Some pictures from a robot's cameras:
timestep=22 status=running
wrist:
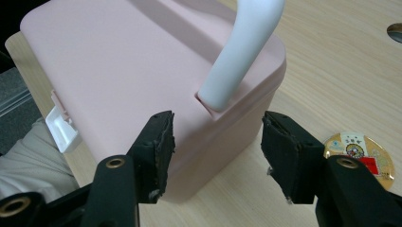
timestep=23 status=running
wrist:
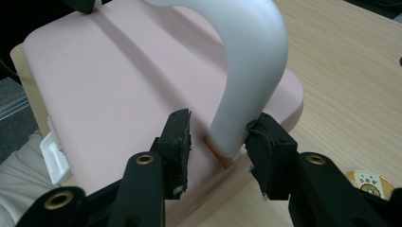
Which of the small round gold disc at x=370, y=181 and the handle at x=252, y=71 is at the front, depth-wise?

The handle is the nearer one.

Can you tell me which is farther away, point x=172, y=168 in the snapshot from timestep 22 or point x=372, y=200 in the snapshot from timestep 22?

Point x=172, y=168 in the snapshot from timestep 22 is further.

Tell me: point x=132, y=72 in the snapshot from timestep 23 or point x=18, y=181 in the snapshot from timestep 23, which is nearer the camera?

point x=132, y=72 in the snapshot from timestep 23

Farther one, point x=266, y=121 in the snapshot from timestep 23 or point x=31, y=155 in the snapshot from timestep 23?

Point x=31, y=155 in the snapshot from timestep 23 lies farther out.

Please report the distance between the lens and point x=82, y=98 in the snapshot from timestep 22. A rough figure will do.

Depth: 14 cm.

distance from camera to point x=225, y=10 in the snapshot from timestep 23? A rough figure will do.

Approximately 6 cm.

